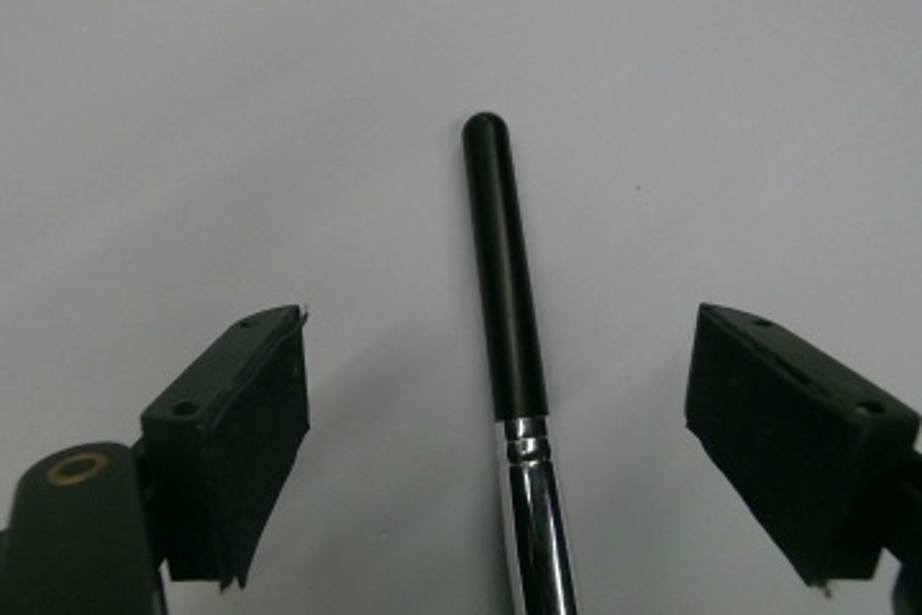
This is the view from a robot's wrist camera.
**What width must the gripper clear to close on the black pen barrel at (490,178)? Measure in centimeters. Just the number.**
1.1

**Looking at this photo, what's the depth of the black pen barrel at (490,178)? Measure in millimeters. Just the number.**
133

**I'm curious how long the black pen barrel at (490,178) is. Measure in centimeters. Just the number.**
7.4

